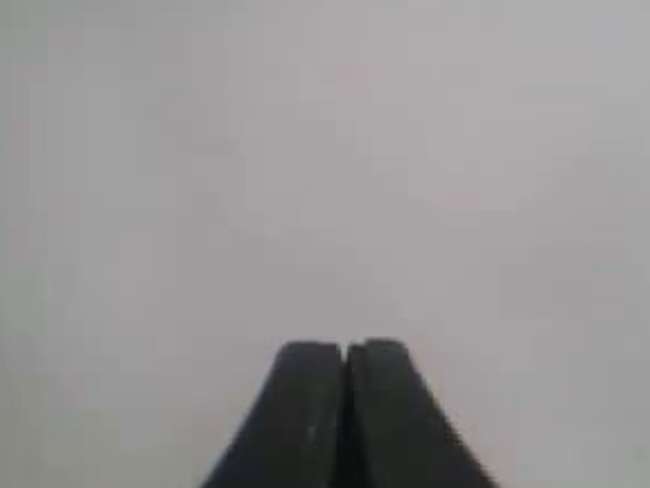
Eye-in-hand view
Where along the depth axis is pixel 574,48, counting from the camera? 63.3cm
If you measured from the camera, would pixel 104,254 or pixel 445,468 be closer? Pixel 445,468
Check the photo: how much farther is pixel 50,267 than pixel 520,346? 13.3cm
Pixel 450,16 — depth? 65.7cm
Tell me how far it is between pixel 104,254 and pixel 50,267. 5.1cm
